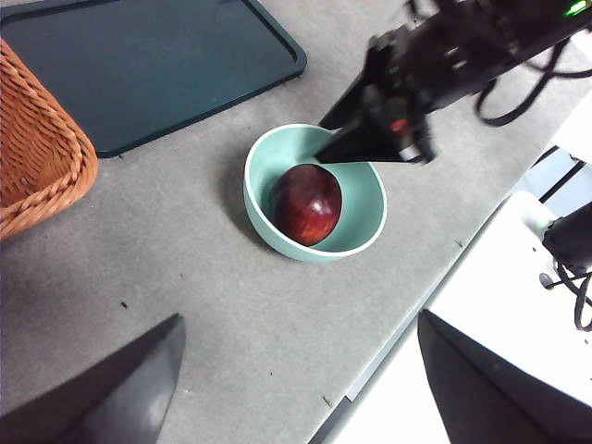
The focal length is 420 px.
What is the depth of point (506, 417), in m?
0.077
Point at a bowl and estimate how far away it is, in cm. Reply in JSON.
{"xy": [289, 145], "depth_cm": 36.3}
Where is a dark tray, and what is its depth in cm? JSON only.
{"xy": [139, 69], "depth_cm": 38.0}
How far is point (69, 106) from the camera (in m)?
0.337
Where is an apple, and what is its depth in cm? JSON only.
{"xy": [305, 201], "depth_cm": 31.9}
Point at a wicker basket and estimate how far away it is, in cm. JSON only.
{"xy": [48, 157], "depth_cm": 27.3}
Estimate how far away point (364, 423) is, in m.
0.312
